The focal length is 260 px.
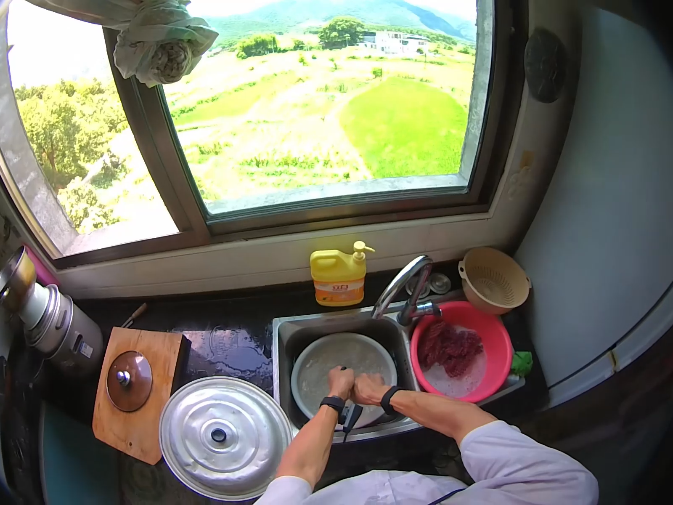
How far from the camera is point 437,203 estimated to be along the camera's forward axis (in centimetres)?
71.4

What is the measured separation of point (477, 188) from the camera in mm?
680

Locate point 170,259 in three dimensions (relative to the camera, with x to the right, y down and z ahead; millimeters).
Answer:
(-504, 23, 670)

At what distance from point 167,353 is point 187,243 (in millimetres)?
369

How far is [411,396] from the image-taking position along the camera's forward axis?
445 mm

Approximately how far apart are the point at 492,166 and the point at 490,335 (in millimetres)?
550

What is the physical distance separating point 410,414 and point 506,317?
2.109 feet

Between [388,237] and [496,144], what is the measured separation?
1.427 feet

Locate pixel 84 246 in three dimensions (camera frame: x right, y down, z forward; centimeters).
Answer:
(-109.5, -1.6, 71.8)

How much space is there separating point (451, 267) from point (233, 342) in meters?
0.766

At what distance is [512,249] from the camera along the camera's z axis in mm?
782

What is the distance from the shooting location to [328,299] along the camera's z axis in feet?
2.532

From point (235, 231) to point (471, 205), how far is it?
71.2cm

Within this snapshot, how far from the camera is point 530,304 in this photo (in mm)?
732

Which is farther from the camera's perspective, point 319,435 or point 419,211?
point 419,211

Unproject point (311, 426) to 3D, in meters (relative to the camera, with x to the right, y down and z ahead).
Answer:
(-0.041, 0.339, 0.417)

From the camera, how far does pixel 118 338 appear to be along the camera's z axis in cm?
65.0

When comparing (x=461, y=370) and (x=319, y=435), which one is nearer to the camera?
(x=319, y=435)

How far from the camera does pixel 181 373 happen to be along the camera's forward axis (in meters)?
0.637

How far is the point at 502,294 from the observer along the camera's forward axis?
2.620 ft
